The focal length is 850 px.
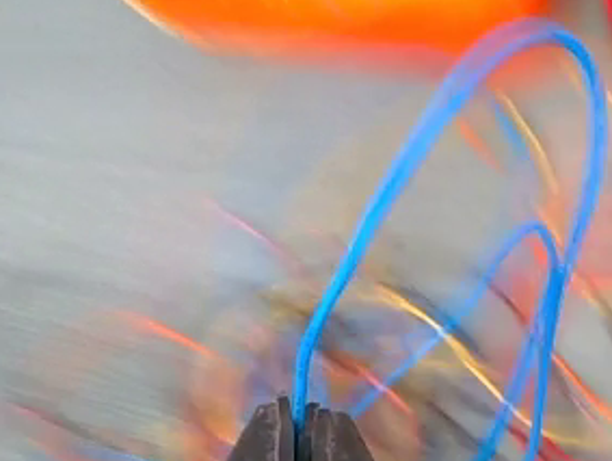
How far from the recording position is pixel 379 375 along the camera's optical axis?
0.325m

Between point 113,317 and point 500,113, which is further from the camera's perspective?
point 113,317

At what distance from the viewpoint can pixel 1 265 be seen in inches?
16.94

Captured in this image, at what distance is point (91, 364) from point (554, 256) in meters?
0.215

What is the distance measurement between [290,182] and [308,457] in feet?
0.846

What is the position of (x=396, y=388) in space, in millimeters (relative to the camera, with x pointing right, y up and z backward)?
(35, -61, -321)

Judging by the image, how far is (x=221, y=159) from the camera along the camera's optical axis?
1.269 feet

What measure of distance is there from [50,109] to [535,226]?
0.253 meters

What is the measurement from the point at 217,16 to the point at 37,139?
0.138m

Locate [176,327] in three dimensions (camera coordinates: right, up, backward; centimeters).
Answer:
(-5.8, -4.4, -37.7)

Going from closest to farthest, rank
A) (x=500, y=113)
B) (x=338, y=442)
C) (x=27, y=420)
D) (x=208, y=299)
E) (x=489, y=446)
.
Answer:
1. (x=338, y=442)
2. (x=489, y=446)
3. (x=500, y=113)
4. (x=208, y=299)
5. (x=27, y=420)

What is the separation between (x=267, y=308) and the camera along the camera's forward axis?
0.359 meters

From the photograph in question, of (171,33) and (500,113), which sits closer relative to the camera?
(500,113)

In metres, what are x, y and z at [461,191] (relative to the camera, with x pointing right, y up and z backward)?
(0.061, 0.015, -0.334)

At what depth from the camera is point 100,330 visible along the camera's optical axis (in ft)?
1.294

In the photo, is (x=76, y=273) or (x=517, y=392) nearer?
(x=517, y=392)

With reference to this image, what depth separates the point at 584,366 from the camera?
0.298m

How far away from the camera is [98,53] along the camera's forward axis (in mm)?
433

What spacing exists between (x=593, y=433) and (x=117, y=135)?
0.257 meters

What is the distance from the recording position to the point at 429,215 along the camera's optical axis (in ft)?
1.108

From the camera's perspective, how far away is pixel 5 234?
434 millimetres

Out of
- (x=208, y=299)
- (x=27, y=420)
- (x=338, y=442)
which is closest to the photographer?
(x=338, y=442)

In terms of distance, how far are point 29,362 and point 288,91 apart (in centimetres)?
18.0
